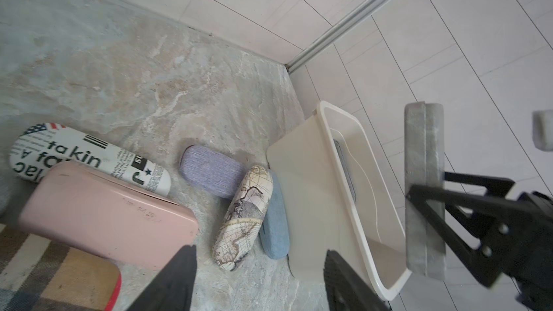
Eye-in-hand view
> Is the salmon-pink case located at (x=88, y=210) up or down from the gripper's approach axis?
You'd move down.
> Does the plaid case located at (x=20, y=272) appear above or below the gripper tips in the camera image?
The plaid case located at (x=20, y=272) appears below the gripper tips in the camera image.
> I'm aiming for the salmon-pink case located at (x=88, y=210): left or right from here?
I'm going with left.
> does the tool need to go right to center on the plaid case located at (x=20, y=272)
no
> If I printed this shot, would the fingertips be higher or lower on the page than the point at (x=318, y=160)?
In the shot, the fingertips appear lower than the point at (x=318, y=160).
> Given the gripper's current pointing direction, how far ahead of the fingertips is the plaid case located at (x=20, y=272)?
About 4.1 cm.
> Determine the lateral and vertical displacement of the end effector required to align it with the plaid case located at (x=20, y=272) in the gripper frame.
The gripper should go 18.6 cm to the left and 8.1 cm down.
